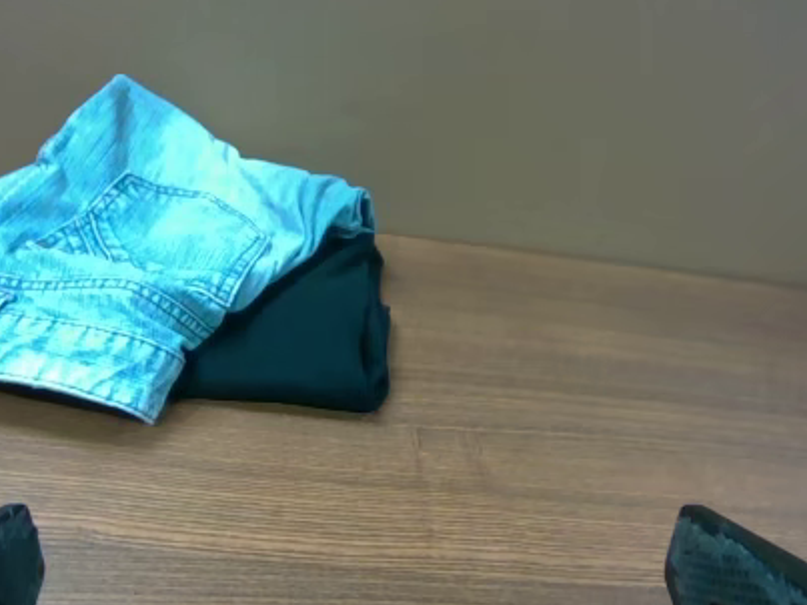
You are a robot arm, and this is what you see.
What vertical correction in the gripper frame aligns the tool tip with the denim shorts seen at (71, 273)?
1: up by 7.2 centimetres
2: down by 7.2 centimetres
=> 2: down by 7.2 centimetres
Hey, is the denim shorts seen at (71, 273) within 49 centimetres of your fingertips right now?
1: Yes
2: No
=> 1: Yes
